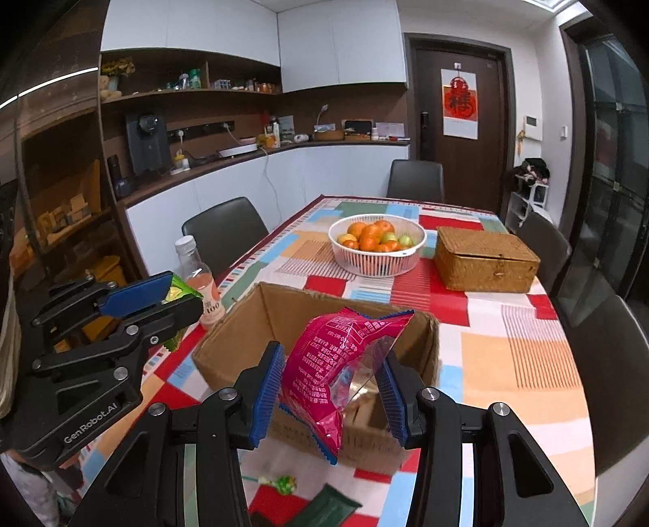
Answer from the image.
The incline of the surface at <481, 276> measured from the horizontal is 88 deg.
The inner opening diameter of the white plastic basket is 25.3 centimetres.
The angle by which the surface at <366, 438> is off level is 88 deg.
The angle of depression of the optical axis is 30 deg.
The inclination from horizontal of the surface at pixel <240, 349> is 89 deg.
